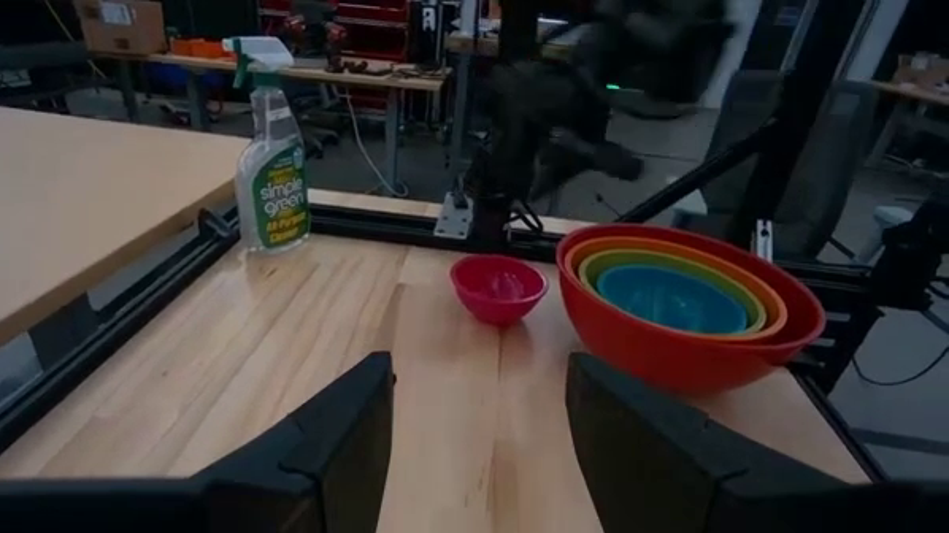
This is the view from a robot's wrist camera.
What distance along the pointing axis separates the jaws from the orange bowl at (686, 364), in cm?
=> 30.6 centimetres
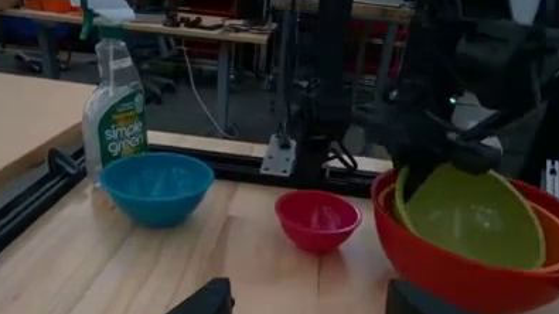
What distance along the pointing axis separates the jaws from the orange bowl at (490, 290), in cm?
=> 30.8 centimetres
